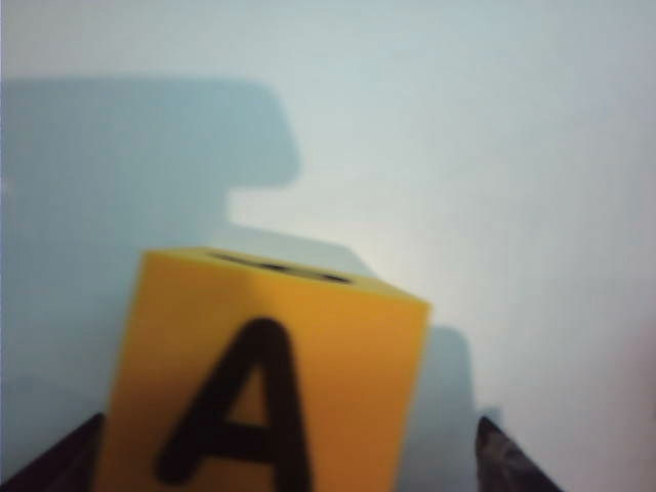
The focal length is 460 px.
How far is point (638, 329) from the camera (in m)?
0.137
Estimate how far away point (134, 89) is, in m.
0.125
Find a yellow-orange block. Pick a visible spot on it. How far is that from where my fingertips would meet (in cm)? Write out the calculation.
Where the fingertips would meet: pixel (291, 433), depth ≈ 9.5 cm
Yellow-orange block: pixel (268, 371), depth ≈ 7.9 cm
Forward = object depth - fingertip depth = 7.9 - 9.5 = -1.6 cm
Right of the fingertips ≈ -0.2 cm
Down from the fingertips ≈ -1.7 cm
Straight-line distance = sqrt(forward^2 + right^2 + down^2) = sqrt((-1.6)^2 + (-0.2)^2 + (-1.7)^2) = 2.3 cm
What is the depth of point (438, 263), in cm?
13.2
